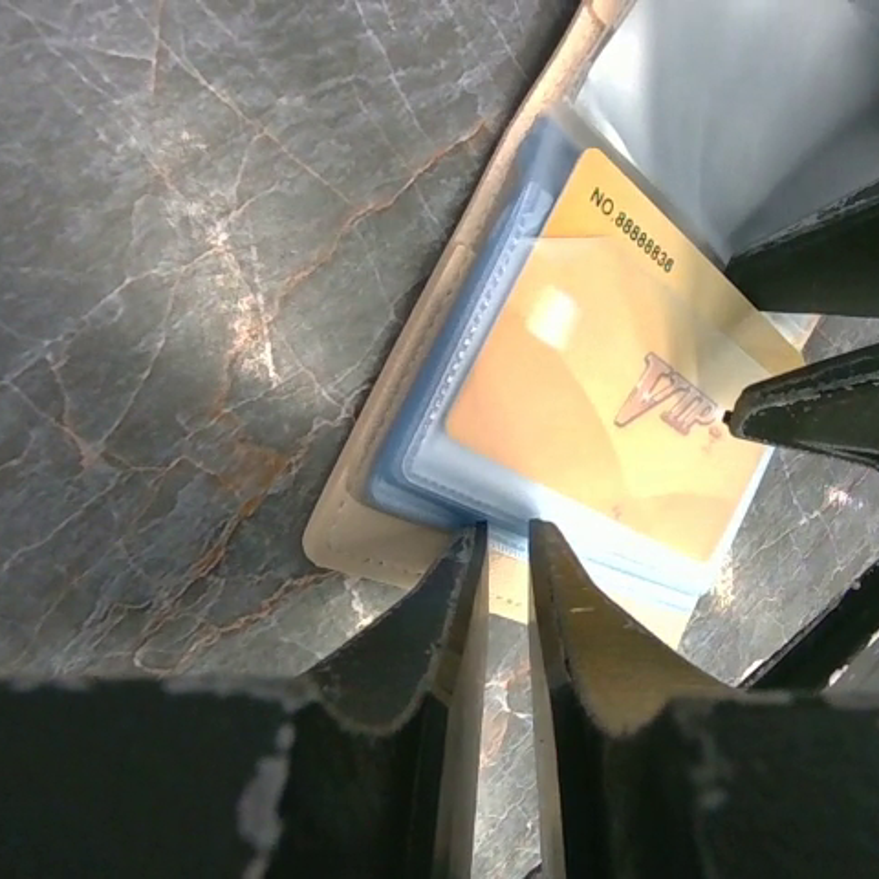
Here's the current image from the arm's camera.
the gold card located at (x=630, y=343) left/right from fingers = Right: 2.4 centimetres.
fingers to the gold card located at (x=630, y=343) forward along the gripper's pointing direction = 2.8 centimetres.
